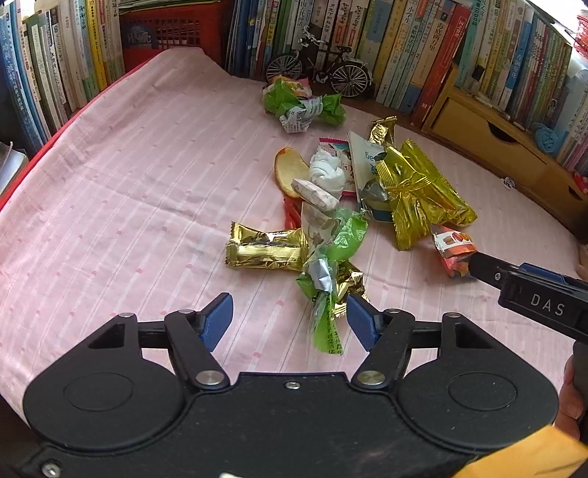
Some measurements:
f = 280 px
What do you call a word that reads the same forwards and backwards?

A palindrome

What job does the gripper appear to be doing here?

It seems to be clearing up litter, such as empty wrappers, from a cloth-covered surface.

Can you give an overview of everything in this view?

A pink cloth covers a surface scattered with crumpled gold and green wrappers and other bits of litter. Rows of books and a small model bicycle line the far edge, with a wooden unit with drawers on the right. Black gripper parts with blue tips fill the near side, and part of a hand shows at the right edge.

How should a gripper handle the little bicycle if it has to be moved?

Grip it gently by its frame rather than its thin wheels, and lift it slowly so nothing bends.

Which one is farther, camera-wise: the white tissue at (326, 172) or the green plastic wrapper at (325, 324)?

The white tissue.

